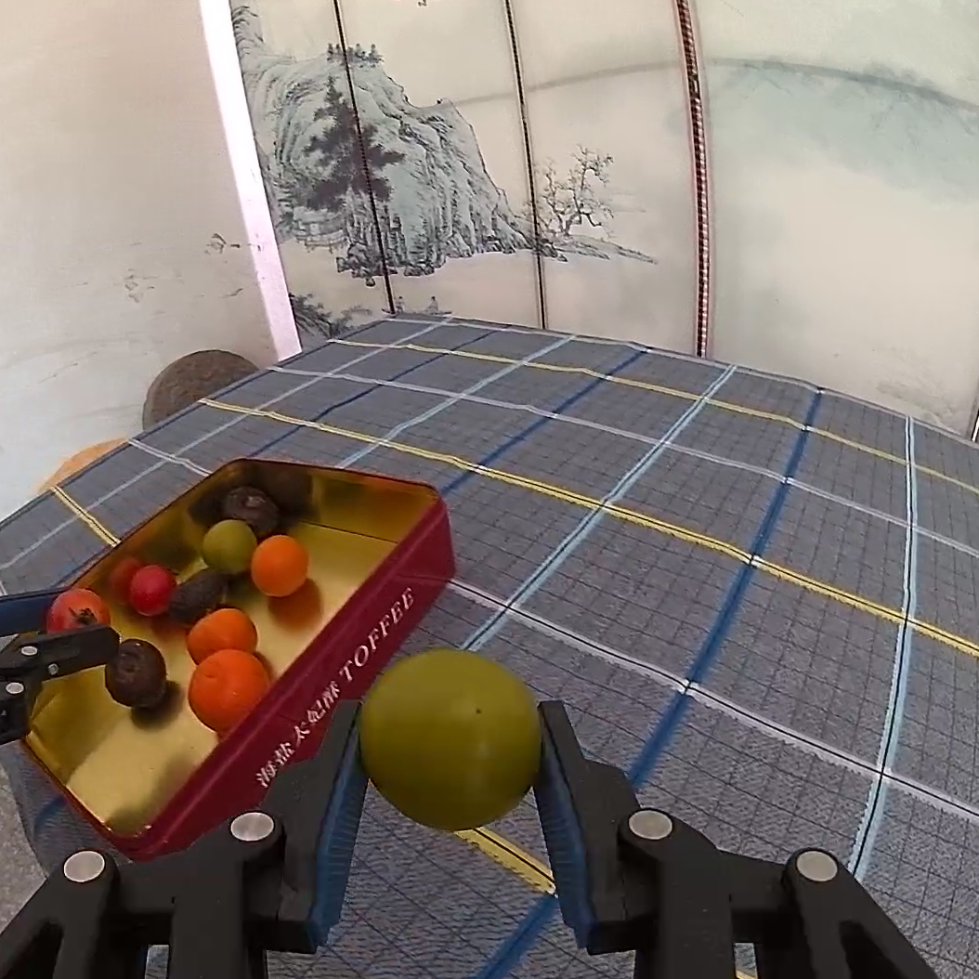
**Question:** Would a gripper starting at the left edge of the image have less or more risk of hitting the green fruit near (230,541) than one at the right edge?
**Answer:** More

**Question:** Comparing closeness to the camera, which of these claims is a mistake: the yellow-green fruit near (448,725) is nearer or the green fruit near (230,541) is nearer?
**Answer:** The green fruit is nearer

**Question:** Which statement about distance from the camera is false: the green fruit near (230,541) is nearer or the yellow-green fruit near (448,725) is nearer?
**Answer:** The green fruit is nearer

**Question:** After rotating the image 360 degrees, is the yellow-green fruit near (448,725) on the left or right of the green fruit near (230,541)?
**Answer:** Right

